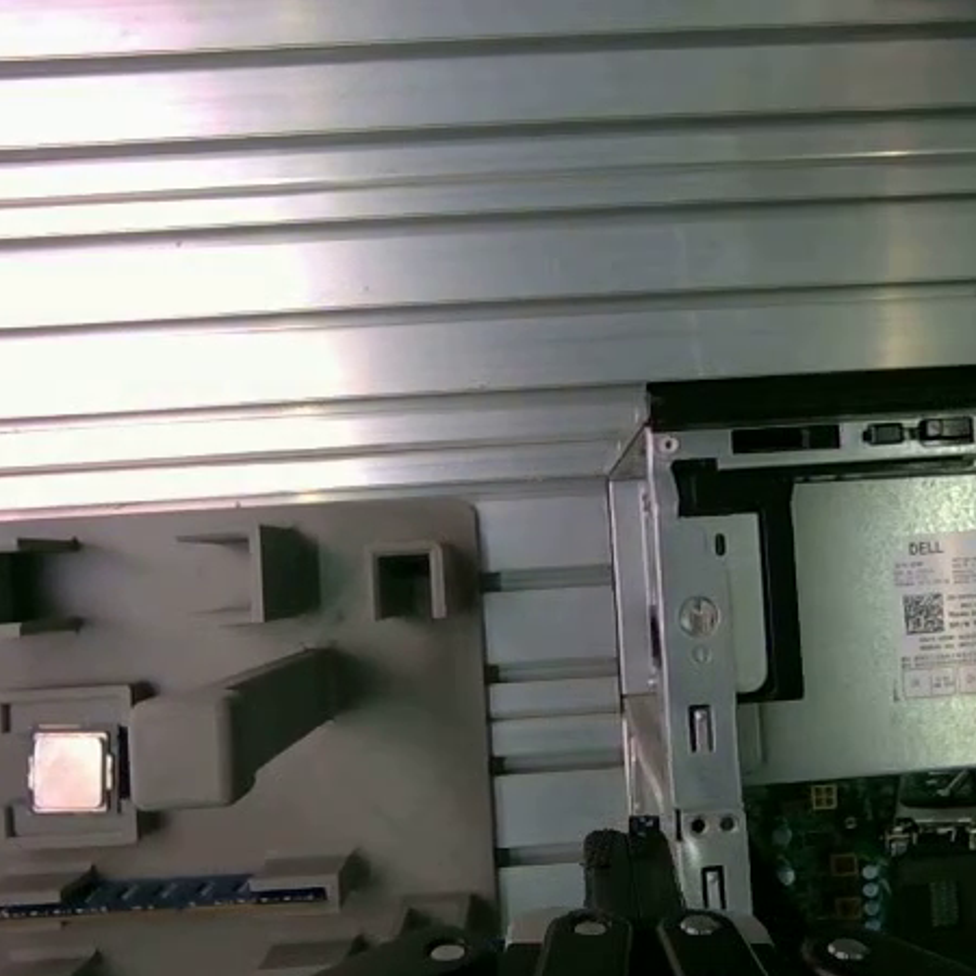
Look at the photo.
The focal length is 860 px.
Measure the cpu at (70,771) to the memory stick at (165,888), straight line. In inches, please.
About 2.4 in
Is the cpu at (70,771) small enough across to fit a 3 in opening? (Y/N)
Y
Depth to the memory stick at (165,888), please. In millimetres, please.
About 351 mm
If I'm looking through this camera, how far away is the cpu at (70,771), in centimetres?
About 34.9 cm
